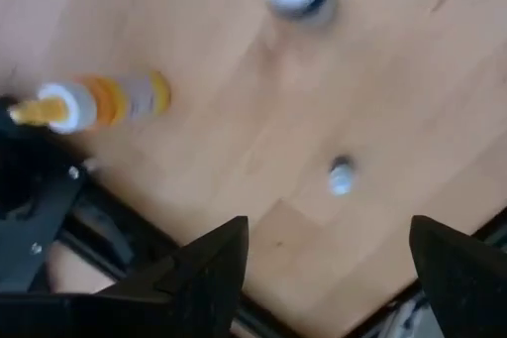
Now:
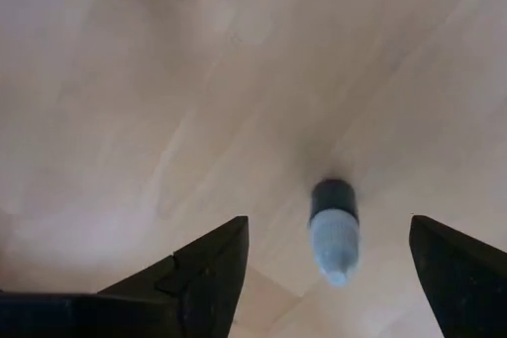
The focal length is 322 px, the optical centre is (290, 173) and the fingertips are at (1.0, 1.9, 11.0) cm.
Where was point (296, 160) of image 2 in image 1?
[326, 146]
